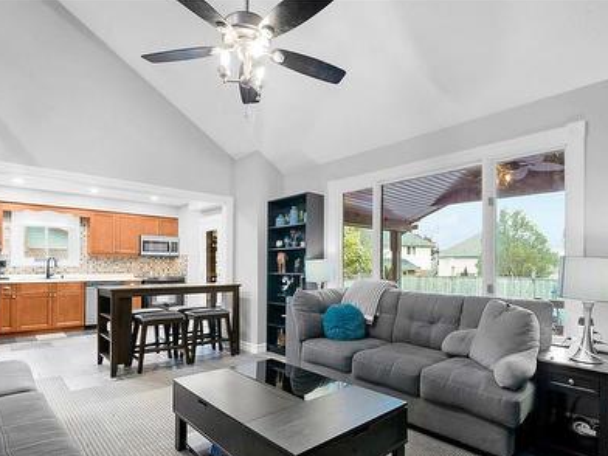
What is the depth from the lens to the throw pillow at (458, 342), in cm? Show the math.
Edge pixels: (441, 350), (475, 329)
Real size across the view ≈ 30.3 cm
Apparent size = √((475 − 441)² + (350 − 329)²) = 40 px
Focal length ≈ 350 px
Distance from the camera = focal length × real size / apparent size = 350 × 30.3 / 40 = 265.1 cm
